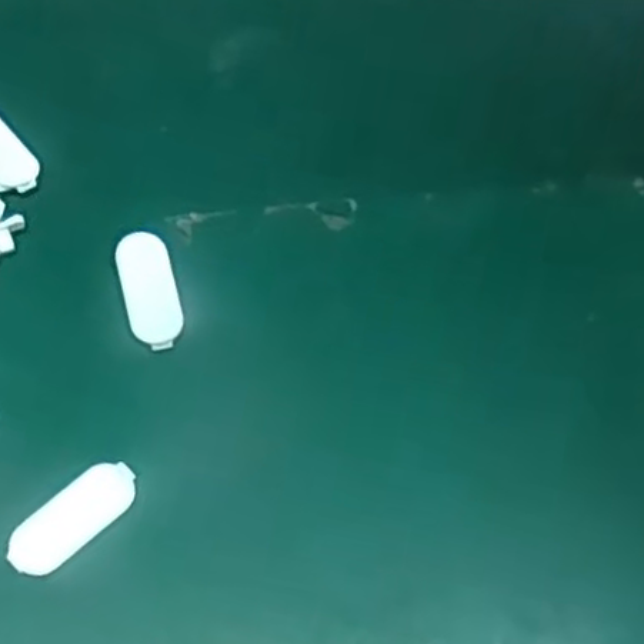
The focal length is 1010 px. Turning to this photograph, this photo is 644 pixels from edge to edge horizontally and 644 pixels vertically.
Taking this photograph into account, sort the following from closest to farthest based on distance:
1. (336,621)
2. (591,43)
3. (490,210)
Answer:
(336,621) < (490,210) < (591,43)

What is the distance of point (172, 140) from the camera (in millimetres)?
423

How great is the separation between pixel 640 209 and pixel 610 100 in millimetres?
55

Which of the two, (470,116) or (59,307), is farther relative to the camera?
(470,116)

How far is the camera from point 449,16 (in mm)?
468

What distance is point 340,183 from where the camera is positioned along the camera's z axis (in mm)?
424

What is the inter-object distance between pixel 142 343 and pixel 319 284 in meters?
0.073

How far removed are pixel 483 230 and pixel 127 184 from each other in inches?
5.68

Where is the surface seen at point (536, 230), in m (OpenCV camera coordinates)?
(0.085, -0.036, 0.418)

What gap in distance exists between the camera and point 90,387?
36.5cm

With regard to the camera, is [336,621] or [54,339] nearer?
[336,621]

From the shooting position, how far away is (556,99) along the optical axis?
45.2 cm

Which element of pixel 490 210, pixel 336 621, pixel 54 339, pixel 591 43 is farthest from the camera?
pixel 591 43

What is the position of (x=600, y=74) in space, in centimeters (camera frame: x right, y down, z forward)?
(12.0, -10.7, 46.3)

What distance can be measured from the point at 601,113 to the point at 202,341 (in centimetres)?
20.5

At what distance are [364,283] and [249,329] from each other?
50 millimetres

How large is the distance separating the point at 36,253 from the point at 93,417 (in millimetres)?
74

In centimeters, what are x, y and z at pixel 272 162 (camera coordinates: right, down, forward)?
(-2.1, -6.6, 42.6)

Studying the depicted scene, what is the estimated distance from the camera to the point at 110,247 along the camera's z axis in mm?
392

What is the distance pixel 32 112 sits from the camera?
0.421m

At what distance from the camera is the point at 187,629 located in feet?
1.070

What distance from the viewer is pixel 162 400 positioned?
0.366m
